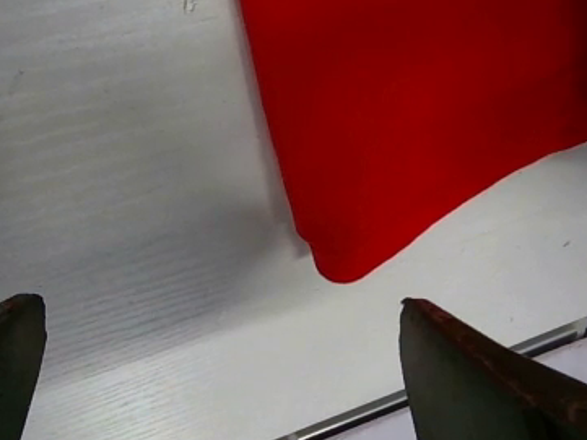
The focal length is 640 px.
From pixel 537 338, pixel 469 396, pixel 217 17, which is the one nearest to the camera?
pixel 469 396

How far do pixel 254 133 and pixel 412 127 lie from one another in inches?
1.77

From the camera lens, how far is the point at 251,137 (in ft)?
0.539

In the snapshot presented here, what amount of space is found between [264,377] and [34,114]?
141 millimetres

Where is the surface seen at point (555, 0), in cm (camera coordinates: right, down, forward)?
(6.8, -5.7, 17.4)

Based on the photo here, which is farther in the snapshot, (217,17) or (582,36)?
(582,36)

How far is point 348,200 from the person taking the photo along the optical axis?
0.183m

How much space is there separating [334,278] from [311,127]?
0.060 metres

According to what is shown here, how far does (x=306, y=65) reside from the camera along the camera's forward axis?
15.1cm

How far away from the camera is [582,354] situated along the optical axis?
34.7cm

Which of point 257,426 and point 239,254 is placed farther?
point 257,426

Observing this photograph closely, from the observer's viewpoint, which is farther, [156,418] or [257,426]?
[257,426]

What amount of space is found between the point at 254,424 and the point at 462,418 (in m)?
0.167

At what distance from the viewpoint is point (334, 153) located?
17.0 cm

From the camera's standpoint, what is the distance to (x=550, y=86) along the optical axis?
0.194 meters

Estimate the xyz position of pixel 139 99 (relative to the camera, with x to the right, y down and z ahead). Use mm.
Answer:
(-35, -27, 143)

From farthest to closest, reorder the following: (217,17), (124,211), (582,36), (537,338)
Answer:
(537,338)
(582,36)
(124,211)
(217,17)

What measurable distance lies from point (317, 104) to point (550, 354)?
0.756 feet

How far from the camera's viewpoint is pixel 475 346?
0.111 meters

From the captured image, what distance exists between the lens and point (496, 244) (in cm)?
25.0

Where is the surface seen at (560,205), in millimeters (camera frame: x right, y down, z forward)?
(101, -5, 250)

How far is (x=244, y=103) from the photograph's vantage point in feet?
0.514
